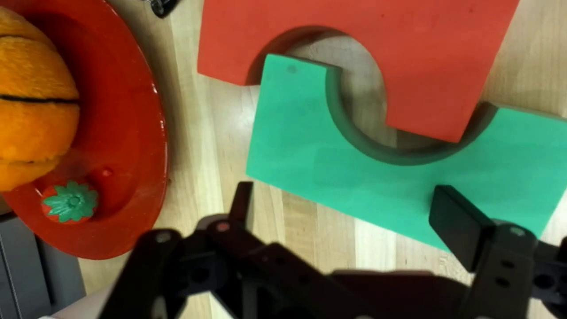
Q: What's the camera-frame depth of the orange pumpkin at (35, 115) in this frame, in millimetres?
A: 232mm
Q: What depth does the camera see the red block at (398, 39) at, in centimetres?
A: 15.2cm
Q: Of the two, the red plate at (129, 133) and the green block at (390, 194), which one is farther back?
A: the red plate
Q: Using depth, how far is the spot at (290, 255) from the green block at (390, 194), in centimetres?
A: 9.5cm
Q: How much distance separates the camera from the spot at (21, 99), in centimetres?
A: 22.5cm
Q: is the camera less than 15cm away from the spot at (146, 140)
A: no
